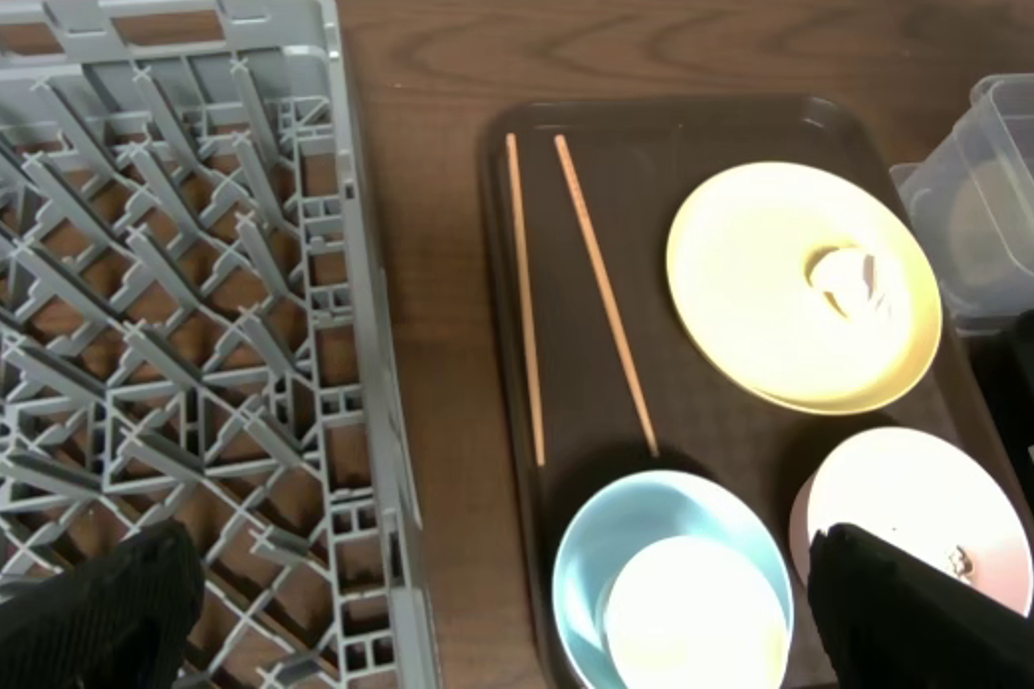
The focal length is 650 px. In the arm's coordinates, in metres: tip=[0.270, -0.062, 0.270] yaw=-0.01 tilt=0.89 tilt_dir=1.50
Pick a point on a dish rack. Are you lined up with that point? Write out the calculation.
Dish rack: at (92, 338)
Where the gripper would land, going straight down: (453, 609)
Gap right in the image ≈ -0.222 m
Gap up in the image ≈ 0.146 m
Image right, in the arm's axes = (cos(yaw), sin(yaw)) = (cos(-0.01), sin(-0.01)) = (1.000, -0.010)
Image up, in the arm's axes = (-sin(yaw), cos(yaw)) = (0.010, 1.000)
Move = gap right × image right + gap up × image up = -0.222 × (1.000, -0.010) + 0.146 × (0.010, 1.000) = (-0.221, 0.148) m
Target = tip + move = (0.270, -0.062) + (-0.221, 0.148) = (0.049, 0.086) m
Length of the move = √((-0.221)² + 0.148²) = 0.266 m
Lined up (within 0.02 m)? 0.266 ≥ 0.02, so no
